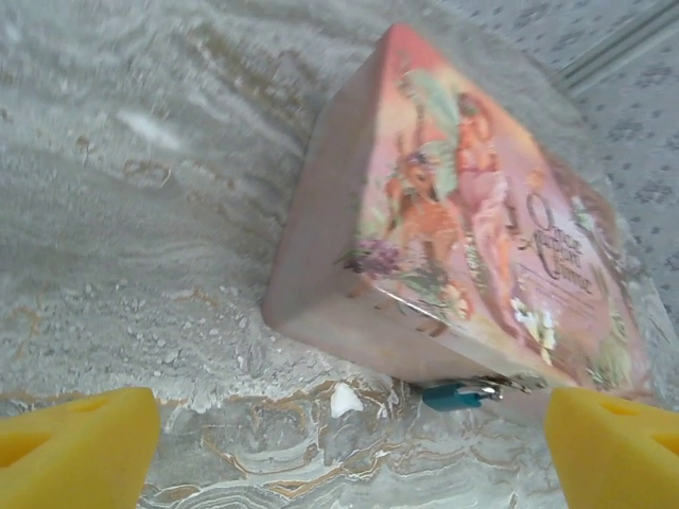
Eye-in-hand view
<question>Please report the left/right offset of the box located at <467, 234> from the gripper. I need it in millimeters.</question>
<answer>58 millimeters right.</answer>
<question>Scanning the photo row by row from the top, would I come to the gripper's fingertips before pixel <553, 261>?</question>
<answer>No.</answer>
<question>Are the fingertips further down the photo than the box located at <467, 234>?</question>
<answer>Yes.</answer>
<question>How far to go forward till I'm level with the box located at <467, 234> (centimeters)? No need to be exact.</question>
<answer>About 12 centimeters.</answer>
